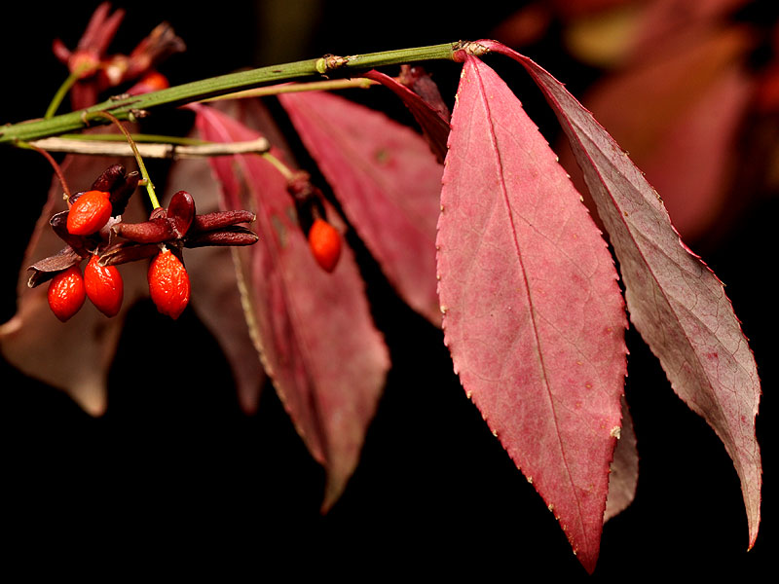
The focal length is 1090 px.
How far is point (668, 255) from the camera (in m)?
0.10
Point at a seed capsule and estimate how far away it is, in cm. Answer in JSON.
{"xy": [168, 284], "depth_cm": 10.5}
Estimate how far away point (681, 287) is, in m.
0.10
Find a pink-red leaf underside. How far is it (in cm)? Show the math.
Pixel: (531, 305)
Edge pixels: (468, 55), (589, 569)
Size in pixels = √((589 - 468)² + (569 - 55)²) = 528 px
Real size ≈ 4.9 cm
Depth = focal length × real size / size in pixels = 1090 × 4.9 / 528 = 10.1 cm
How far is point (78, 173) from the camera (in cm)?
13.8
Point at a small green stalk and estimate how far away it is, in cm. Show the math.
Pixel: (134, 151)
Edge pixels: (100, 111), (160, 205)
Size in pixels = √((160 - 100)² + (205 - 111)²) = 112 px
Real size ≈ 1.1 cm
Depth = focal length × real size / size in pixels = 1090 × 1.1 / 112 = 10.7 cm
